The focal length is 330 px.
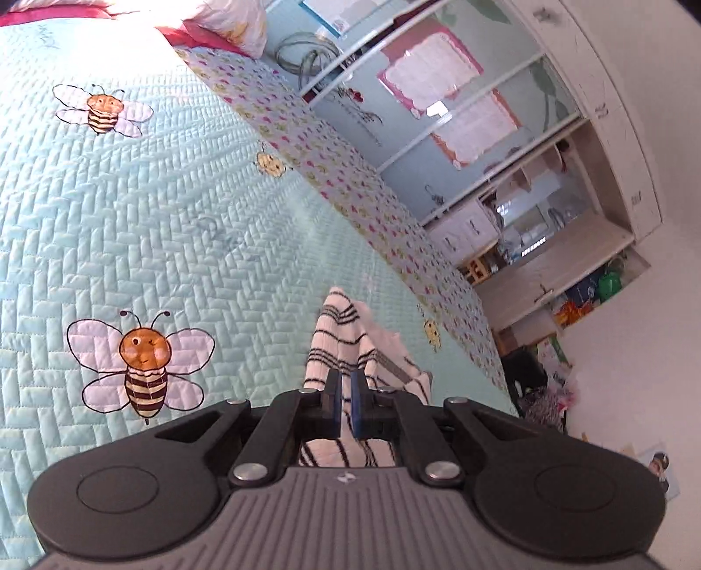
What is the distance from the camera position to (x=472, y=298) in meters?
1.584

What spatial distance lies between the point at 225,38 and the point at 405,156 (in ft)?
5.218

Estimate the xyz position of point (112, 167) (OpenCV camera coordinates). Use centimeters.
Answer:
(-29.8, -16.5, 31.5)

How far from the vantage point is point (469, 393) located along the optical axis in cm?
82.6

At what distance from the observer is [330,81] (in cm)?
192.8

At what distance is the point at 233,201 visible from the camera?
48.2 centimetres

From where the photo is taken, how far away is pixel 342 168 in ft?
3.599

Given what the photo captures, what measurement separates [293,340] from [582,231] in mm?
3415

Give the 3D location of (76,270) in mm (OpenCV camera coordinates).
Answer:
(-253, -25, 229)

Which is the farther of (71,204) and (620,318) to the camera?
(620,318)

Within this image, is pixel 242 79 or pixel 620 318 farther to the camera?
pixel 620 318

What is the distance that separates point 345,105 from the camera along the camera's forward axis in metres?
2.019

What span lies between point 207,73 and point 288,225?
58.5 centimetres

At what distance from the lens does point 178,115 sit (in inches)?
18.84

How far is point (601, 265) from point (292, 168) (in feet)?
9.330

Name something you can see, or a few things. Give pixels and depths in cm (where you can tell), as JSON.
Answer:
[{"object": "bedspread", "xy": [197, 228], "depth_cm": 39.1}, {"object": "pink-trimmed pillow", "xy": [228, 22]}]

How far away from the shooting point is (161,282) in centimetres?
30.9

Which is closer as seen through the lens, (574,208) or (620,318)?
(620,318)
